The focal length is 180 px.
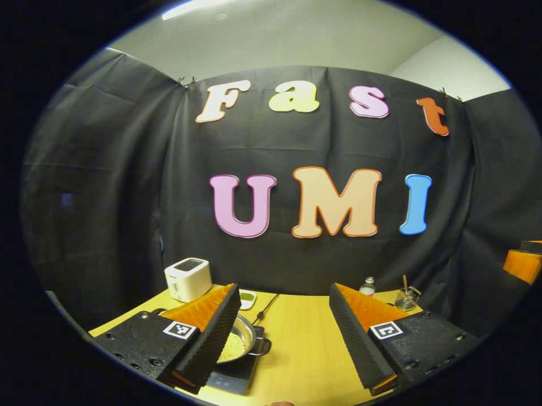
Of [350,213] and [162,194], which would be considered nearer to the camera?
[350,213]

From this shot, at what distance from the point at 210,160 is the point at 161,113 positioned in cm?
51.2

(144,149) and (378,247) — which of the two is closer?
(378,247)

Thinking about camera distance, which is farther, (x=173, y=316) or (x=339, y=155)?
(x=339, y=155)

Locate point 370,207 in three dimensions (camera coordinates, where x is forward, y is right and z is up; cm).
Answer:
(62.2, 38.4, -1.7)

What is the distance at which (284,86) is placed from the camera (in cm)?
70.1

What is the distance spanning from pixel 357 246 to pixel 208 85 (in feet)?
4.12

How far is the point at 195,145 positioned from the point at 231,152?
0.23 m

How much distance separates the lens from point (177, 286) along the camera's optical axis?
0.54 m

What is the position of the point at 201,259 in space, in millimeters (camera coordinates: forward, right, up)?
(788, -338, -303)

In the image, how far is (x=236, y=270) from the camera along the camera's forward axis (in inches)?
29.62

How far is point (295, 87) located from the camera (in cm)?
68.8

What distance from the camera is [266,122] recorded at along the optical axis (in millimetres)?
720

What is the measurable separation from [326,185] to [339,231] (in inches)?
8.19

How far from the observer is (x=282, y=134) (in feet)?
2.29

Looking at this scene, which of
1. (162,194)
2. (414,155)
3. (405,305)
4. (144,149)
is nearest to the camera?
(405,305)

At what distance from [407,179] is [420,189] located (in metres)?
0.09

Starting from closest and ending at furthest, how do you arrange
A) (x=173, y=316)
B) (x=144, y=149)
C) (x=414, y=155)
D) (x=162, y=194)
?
(x=173, y=316), (x=414, y=155), (x=144, y=149), (x=162, y=194)

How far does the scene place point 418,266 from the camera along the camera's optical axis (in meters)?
0.58

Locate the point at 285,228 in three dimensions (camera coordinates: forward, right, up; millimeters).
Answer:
(700, 56, -112)

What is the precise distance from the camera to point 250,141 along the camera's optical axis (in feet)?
2.41

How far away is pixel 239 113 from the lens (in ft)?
2.48

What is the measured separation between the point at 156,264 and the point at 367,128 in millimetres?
1299
